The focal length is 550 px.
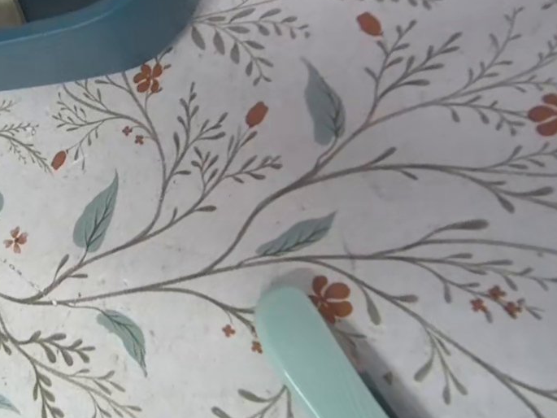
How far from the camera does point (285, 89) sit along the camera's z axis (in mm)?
224

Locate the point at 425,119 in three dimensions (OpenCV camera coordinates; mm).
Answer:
(47, -30, 220)

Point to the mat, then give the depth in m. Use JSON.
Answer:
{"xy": [236, 216], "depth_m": 0.217}

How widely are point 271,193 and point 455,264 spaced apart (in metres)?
0.06

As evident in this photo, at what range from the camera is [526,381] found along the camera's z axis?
0.673ft

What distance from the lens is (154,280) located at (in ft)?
0.70

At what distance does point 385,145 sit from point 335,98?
0.02m

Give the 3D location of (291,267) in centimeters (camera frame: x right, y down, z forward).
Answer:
(0.2, 1.9, 21.3)

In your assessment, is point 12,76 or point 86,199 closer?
point 12,76

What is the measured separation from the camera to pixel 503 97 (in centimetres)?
22.0

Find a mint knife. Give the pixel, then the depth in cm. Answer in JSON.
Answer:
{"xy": [320, 367], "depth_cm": 19.8}

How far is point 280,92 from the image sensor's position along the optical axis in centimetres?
22.4

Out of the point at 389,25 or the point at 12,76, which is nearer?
the point at 12,76

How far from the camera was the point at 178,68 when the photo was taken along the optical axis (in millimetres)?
228

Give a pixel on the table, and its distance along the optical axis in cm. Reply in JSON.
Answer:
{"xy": [404, 73], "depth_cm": 22.3}

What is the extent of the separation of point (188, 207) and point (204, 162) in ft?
0.06

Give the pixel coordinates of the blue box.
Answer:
[9, 56]

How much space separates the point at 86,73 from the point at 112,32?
41mm

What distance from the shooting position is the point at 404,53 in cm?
22.5

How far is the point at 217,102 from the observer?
0.23m
